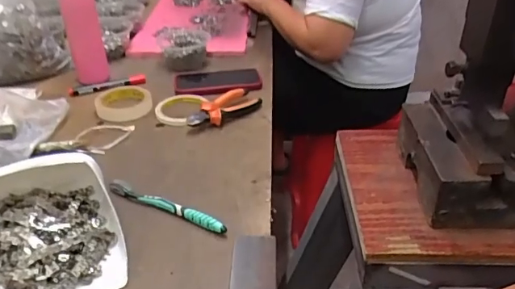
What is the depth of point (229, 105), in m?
0.79
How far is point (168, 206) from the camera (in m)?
0.59
